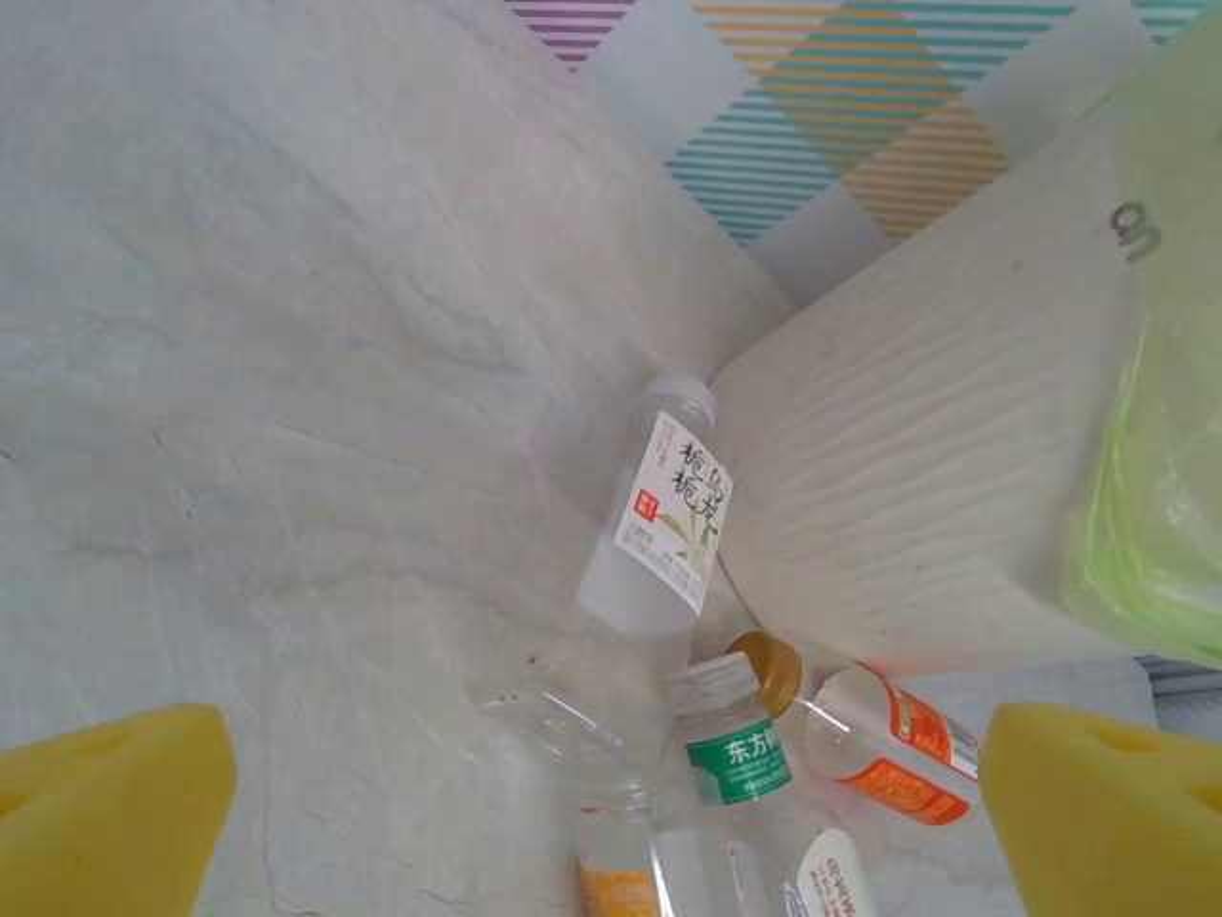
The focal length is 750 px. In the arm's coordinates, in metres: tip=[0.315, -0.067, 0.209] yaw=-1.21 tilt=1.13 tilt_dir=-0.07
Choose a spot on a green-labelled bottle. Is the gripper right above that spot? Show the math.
Green-labelled bottle: at (741, 736)
Where the gripper would land: (178, 820)
Error right in the image ≈ 0.198 m
Error up in the image ≈ 0.037 m
Image right, in the arm's axes = (cos(yaw), sin(yaw)) = (cos(-1.21), sin(-1.21)) = (0.353, -0.936)
Image up, in the arm's axes = (-sin(yaw), cos(yaw)) = (0.936, 0.353)
Move = error right × image right + error up × image up = 0.198 × (0.353, -0.936) + 0.037 × (0.936, 0.353) = (0.105, -0.172) m
Goal = tip + move = (0.315, -0.067) + (0.105, -0.172) = (0.420, -0.239) m
Length of the move = √(0.105² + (-0.172)²) = 0.202 m
Lined up (within 0.02 m)? 0.202 ≥ 0.02, so no
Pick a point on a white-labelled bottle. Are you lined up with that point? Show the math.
White-labelled bottle: at (667, 505)
Where the gripper would land: (178, 820)
Error right in the image ≈ 0.150 m
Error up in the image ≈ 0.126 m
Image right, in the arm's axes = (cos(yaw), sin(yaw)) = (cos(-1.21), sin(-1.21)) = (0.353, -0.936)
Image up, in the arm's axes = (-sin(yaw), cos(yaw)) = (0.936, 0.353)
Move = error right × image right + error up × image up = 0.150 × (0.353, -0.936) + 0.126 × (0.936, 0.353) = (0.171, -0.096) m
Goal = tip + move = (0.315, -0.067) + (0.171, -0.096) = (0.486, -0.163) m
Length of the move = √(0.171² + (-0.096)²) = 0.196 m
Lined up (within 0.02 m)? 0.196 ≥ 0.02, so no
